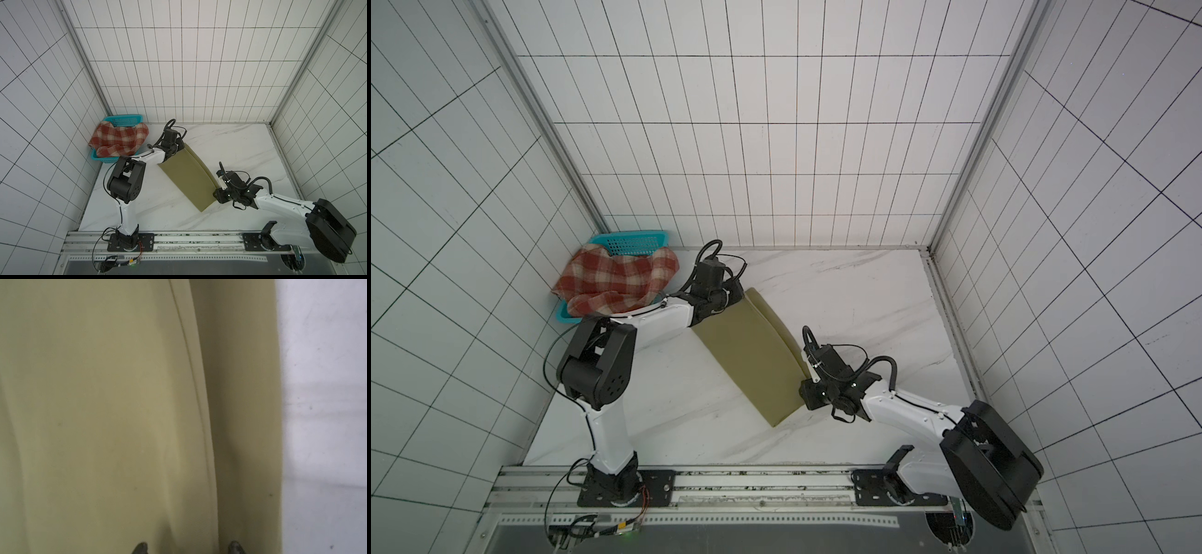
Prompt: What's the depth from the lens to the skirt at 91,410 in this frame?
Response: 12.1 cm

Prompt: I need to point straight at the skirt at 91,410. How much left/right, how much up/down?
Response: 5.3 cm left, then 4.4 cm up

